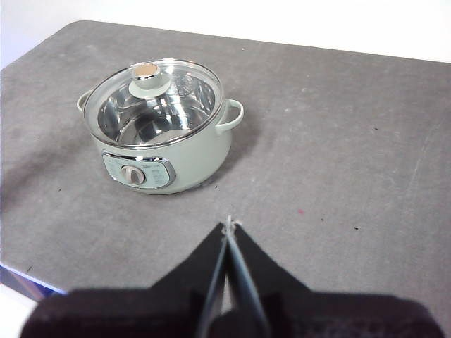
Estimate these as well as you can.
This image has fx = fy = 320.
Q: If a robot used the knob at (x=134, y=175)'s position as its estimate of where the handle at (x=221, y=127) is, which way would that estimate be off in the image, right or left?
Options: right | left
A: left
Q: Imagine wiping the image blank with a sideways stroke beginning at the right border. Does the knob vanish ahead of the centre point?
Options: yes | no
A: no
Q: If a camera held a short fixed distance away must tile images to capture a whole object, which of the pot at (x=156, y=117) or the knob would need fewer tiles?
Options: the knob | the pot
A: the knob
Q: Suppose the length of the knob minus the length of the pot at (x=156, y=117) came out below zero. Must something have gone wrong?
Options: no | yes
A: no
